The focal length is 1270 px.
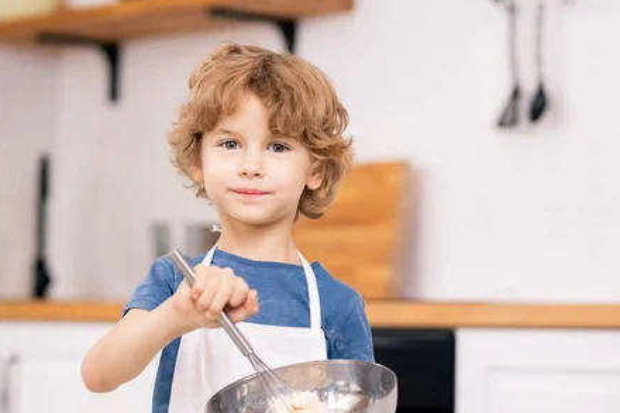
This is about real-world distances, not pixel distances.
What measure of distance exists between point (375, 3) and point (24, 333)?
1.02 meters

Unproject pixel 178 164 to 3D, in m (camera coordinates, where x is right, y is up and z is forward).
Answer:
(-0.14, 0.05, 1.38)

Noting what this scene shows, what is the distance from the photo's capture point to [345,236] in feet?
8.38

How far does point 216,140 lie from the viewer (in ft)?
4.25

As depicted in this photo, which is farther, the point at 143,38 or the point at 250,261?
the point at 143,38

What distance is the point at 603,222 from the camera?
2368 millimetres

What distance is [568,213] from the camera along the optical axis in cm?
241

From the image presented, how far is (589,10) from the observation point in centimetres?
240

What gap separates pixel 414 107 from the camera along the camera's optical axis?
2631mm

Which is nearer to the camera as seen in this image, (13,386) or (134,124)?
(13,386)

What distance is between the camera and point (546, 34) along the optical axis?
96.6 inches

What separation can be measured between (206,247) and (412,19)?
67 centimetres

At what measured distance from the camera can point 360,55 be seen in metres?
2.72

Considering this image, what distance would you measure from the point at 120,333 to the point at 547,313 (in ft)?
3.25

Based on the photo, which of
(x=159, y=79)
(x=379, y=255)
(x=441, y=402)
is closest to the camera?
(x=441, y=402)

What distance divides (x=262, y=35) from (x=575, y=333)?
1.17m

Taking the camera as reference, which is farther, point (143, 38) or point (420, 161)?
point (143, 38)

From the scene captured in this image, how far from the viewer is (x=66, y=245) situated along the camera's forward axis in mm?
3280

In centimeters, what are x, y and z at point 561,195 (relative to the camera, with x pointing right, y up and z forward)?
(48, 2, 242)

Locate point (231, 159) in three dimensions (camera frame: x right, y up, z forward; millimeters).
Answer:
(-79, 47, 1281)

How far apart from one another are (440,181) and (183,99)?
747 millimetres

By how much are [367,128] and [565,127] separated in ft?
1.51

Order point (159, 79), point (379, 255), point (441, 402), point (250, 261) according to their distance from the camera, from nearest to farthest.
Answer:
point (250, 261) → point (441, 402) → point (379, 255) → point (159, 79)
